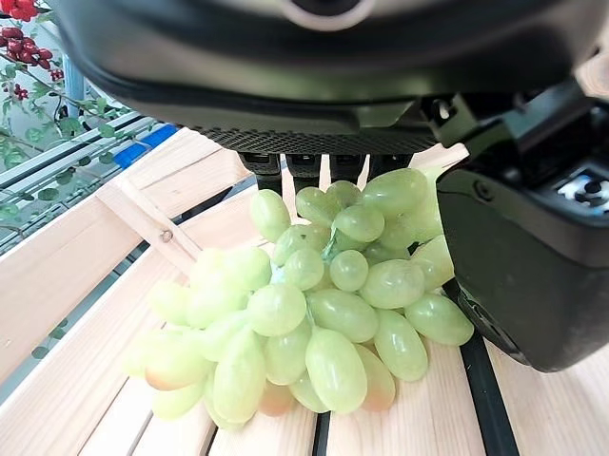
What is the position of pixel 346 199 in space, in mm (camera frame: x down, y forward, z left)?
(-17, 127, -13)

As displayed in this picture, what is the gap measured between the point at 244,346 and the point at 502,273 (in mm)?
88

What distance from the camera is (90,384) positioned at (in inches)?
8.11

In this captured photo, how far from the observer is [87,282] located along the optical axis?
9.65 inches

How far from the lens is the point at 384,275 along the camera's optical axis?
11.7cm

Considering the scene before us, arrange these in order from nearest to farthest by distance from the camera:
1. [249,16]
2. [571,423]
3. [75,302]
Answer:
1. [249,16]
2. [571,423]
3. [75,302]

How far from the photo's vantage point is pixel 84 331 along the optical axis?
225mm

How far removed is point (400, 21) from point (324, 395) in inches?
4.15

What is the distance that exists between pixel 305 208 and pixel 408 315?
6.5cm

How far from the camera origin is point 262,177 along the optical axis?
135 mm

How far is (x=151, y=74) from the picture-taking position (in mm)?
53

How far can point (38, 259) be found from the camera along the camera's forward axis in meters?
0.226

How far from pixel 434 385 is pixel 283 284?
0.074m

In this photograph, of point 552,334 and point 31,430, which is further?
point 31,430

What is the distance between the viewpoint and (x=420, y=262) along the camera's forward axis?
0.130 m

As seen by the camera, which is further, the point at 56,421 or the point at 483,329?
the point at 56,421

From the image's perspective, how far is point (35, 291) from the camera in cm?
21.5

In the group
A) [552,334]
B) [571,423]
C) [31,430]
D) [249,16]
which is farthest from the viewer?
[31,430]

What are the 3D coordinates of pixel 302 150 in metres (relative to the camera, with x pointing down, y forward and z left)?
(-0.026, 0.086, 0.005)

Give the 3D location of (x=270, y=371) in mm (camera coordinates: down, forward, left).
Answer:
(53, 112, 19)

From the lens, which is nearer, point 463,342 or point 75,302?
point 463,342

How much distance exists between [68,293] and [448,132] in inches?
11.54

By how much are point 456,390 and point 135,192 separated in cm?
32.8
